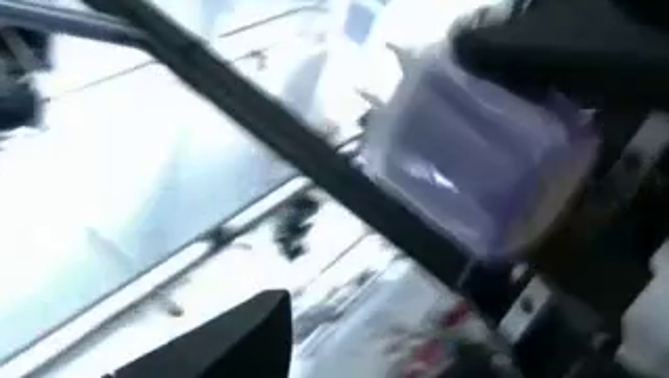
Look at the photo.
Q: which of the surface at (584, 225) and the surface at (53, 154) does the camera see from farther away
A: The surface at (53, 154).
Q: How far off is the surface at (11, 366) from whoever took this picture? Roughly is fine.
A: The camera is 3.0 metres from the surface at (11, 366).
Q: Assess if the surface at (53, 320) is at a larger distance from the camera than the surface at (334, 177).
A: yes
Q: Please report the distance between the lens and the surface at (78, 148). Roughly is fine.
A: Looks like 2.8 metres.
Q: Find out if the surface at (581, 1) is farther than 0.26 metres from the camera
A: no
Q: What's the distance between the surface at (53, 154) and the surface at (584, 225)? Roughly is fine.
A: ~2.7 metres
